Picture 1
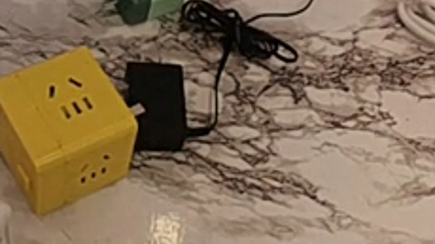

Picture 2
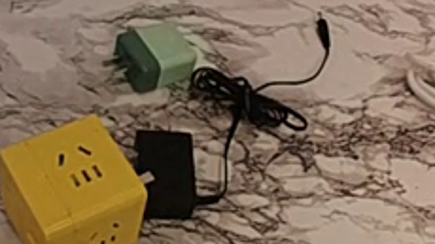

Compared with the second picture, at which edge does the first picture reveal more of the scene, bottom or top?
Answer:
Bottom
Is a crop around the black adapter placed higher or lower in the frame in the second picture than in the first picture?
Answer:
Lower
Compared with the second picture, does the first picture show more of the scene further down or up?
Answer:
Down
